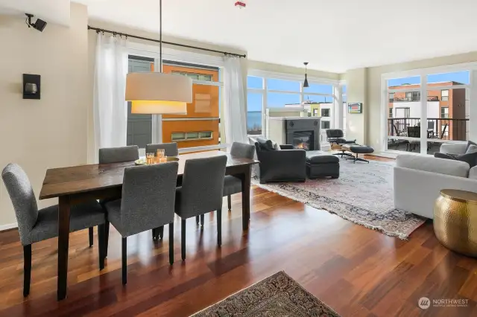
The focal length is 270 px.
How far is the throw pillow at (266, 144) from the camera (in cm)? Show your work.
Endpoints: (256, 141), (274, 147)
True span ≈ 35.0 cm
Span in pixels = √((274 - 256)² + (147 - 141)²) = 19 px
Distance = focal length × true span / span in pixels = 270 × 35.0 / 19 = 497.4 cm
